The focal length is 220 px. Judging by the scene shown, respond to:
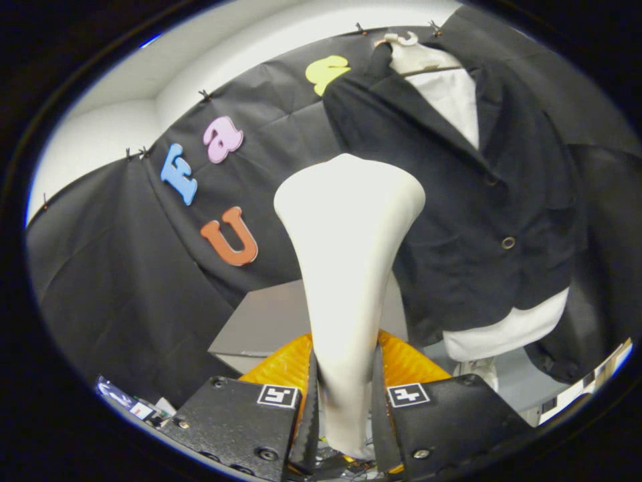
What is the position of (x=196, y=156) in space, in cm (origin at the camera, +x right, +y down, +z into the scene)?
(-58.2, -43.6, 78.5)

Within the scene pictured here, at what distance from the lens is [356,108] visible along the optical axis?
28.1 centimetres

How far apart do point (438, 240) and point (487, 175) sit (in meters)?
0.151

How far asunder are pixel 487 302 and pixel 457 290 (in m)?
0.075

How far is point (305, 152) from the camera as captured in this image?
0.745 m

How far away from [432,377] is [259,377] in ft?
0.261

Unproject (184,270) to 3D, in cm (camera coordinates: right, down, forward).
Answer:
(-69.3, 16.0, 91.8)

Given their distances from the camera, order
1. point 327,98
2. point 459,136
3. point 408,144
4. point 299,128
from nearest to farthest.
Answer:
point 459,136
point 408,144
point 327,98
point 299,128

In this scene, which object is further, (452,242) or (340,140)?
(340,140)

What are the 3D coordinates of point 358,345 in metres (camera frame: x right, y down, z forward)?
(0.018, 0.065, 0.103)

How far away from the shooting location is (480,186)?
251 mm

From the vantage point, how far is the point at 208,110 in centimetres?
67.6

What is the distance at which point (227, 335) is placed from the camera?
0.507 m

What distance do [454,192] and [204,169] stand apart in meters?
0.948

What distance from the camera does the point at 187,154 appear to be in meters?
0.783

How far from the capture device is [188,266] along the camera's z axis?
0.938m

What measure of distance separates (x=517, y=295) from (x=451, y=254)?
19.1 cm

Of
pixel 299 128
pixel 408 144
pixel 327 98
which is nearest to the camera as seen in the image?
pixel 408 144

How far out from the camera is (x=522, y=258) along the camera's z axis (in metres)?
0.259

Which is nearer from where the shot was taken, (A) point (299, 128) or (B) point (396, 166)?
(B) point (396, 166)

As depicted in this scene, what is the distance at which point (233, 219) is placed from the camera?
91.6 cm

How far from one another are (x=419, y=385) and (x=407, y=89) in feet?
1.273

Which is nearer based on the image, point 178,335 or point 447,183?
point 447,183
